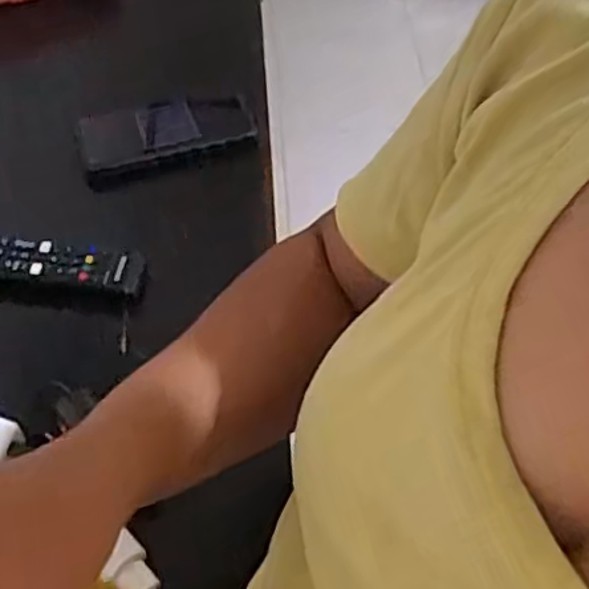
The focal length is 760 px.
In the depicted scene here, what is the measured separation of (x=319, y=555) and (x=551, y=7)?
19.7cm

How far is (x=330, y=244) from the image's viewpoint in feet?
1.369

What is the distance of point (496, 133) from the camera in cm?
25.3

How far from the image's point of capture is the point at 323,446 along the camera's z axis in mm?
281

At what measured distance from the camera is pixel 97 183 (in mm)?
732

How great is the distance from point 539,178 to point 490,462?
0.278ft

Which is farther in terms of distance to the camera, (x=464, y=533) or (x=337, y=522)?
(x=337, y=522)

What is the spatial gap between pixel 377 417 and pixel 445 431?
0.099ft

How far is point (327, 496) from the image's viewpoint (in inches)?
10.67

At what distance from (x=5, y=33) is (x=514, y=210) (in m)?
0.907

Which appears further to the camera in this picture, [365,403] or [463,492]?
[365,403]

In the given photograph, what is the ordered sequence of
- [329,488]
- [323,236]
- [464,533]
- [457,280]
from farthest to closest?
[323,236]
[329,488]
[457,280]
[464,533]

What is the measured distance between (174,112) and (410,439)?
0.582m

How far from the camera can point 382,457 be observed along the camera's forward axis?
9.75 inches

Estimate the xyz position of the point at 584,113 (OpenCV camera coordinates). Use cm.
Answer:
(8.6, -5.4, 22.8)

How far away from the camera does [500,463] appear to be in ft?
0.711

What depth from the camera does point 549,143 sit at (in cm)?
23.4

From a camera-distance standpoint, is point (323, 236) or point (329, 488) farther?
point (323, 236)

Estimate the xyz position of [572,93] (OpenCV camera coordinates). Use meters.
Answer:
(0.084, -0.061, 0.233)

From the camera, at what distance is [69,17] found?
39.69 inches

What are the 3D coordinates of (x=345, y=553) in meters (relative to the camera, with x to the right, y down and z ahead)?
(0.016, 0.082, 0.251)

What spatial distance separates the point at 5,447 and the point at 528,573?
41.7 cm

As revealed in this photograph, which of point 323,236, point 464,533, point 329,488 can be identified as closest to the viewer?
point 464,533
